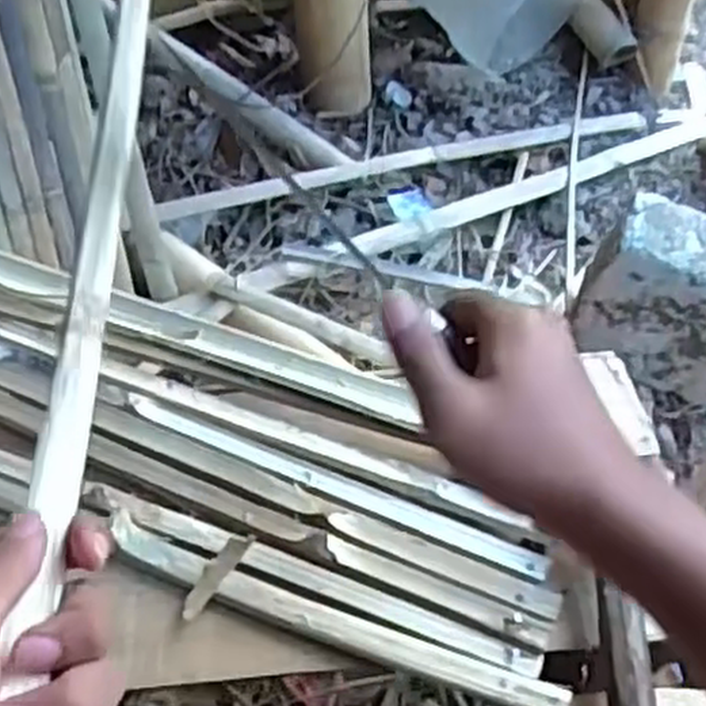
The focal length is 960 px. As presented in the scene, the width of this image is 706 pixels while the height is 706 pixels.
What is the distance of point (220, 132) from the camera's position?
4.192 feet

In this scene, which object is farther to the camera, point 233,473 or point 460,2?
point 460,2

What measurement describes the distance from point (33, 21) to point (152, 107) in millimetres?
399

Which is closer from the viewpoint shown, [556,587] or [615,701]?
[615,701]

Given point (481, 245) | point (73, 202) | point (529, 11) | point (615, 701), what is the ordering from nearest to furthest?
1. point (615, 701)
2. point (73, 202)
3. point (481, 245)
4. point (529, 11)

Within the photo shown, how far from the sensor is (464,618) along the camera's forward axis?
560 mm

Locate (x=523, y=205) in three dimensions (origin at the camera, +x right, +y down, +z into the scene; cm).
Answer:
(22.4, -19.4, 125.4)

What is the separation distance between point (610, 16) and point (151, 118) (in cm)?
66.3

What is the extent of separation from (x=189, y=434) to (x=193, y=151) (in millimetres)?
698

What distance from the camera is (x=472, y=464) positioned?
385 millimetres

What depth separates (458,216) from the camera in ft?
4.007

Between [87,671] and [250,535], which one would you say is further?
[250,535]

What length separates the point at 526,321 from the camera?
41.4cm

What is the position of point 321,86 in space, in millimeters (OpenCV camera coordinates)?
(-43, -371, 1327)

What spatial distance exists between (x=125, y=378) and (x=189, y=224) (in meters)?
0.559

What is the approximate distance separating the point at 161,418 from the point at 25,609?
31.9 centimetres

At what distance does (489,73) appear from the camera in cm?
136.4

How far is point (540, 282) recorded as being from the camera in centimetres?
116.1

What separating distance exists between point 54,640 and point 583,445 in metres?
0.208

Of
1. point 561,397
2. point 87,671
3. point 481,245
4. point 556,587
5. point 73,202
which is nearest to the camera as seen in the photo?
point 87,671

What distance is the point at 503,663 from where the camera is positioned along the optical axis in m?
0.546

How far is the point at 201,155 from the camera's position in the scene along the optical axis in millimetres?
1252

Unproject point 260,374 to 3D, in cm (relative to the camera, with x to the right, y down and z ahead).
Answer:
(-6.4, 1.5, 67.1)
